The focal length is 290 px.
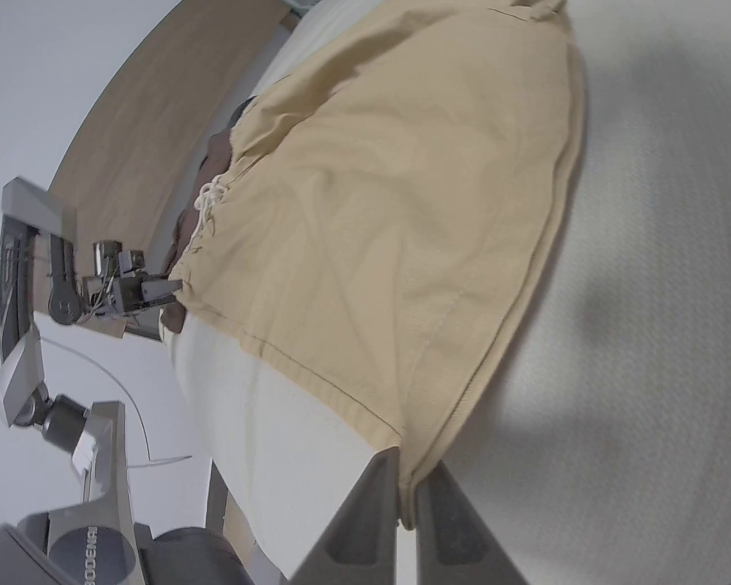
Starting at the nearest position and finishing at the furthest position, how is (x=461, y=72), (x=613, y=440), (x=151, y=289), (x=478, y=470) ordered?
(x=613, y=440) → (x=478, y=470) → (x=461, y=72) → (x=151, y=289)

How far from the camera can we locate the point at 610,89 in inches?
3.00

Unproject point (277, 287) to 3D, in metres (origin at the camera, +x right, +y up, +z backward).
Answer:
(-0.064, 0.004, -0.210)

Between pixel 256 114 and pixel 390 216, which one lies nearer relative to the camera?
pixel 390 216

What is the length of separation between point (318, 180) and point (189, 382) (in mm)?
347

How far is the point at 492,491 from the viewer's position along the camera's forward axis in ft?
0.246

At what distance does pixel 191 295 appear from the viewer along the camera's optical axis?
0.355m

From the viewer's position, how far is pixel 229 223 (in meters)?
0.318

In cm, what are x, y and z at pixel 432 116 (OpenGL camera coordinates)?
(3.3, 9.4, -13.7)

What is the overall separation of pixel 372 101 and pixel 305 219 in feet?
0.307

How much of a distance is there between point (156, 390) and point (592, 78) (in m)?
1.249

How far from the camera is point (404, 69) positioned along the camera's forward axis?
0.499 feet

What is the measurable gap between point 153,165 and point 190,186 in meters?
0.144

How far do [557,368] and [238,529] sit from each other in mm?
1401

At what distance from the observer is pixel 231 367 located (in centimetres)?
25.7

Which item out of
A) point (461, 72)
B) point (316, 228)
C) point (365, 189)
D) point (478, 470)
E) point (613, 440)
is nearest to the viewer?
point (613, 440)

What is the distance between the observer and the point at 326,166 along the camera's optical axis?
204mm

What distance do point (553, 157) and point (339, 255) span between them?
11.6 cm

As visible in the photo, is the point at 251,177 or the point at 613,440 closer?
the point at 613,440

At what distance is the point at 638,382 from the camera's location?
5.5 cm

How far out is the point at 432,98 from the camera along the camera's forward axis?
13.4 centimetres

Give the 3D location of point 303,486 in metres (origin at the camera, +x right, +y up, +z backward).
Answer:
(-0.037, -0.105, -0.141)

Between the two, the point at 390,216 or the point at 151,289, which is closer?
the point at 390,216
